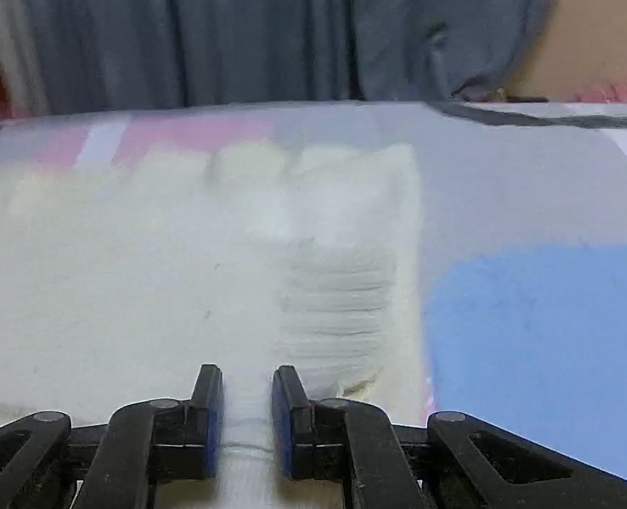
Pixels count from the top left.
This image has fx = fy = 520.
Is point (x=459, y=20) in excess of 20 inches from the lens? Yes
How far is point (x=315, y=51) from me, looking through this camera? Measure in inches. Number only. 43.8
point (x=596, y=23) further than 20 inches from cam Yes
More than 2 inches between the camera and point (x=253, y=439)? Yes
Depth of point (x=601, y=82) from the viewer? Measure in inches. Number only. 44.5
